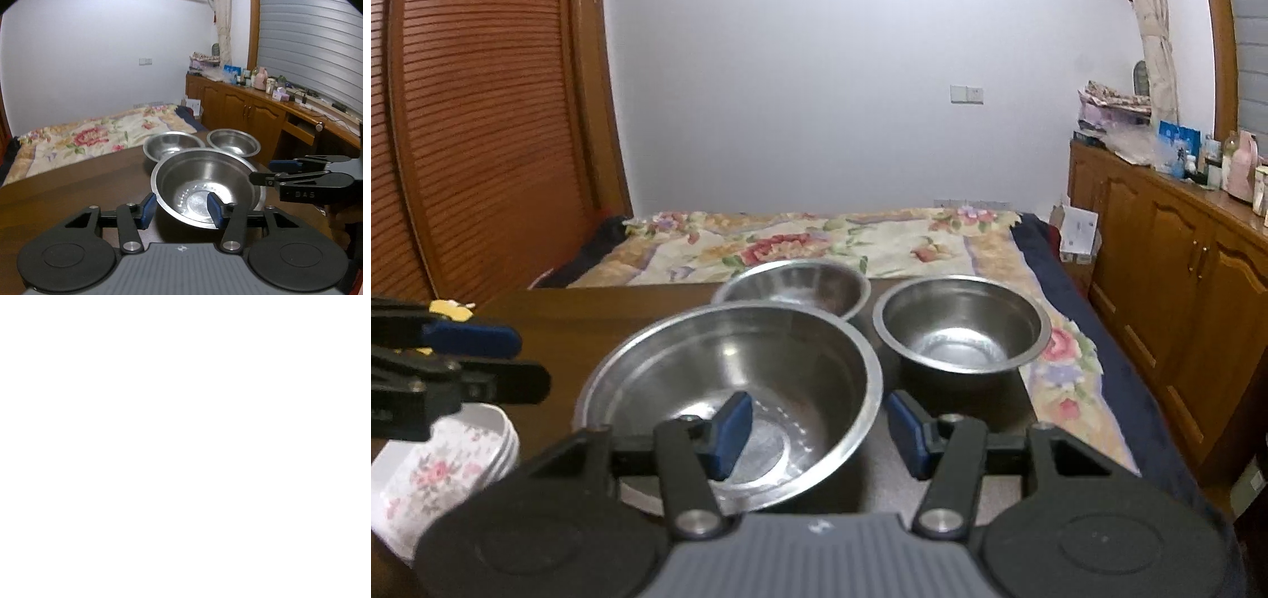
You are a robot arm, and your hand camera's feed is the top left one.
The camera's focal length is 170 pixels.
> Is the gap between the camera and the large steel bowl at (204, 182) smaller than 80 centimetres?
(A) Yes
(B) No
(A) Yes
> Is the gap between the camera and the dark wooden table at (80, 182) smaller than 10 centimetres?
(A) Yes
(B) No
(B) No
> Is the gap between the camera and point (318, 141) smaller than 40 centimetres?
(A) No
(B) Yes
(A) No
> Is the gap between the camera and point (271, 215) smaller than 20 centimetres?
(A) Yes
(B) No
(A) Yes
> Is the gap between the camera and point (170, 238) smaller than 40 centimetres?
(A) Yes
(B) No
(A) Yes
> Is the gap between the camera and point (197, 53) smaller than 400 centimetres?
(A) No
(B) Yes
(B) Yes
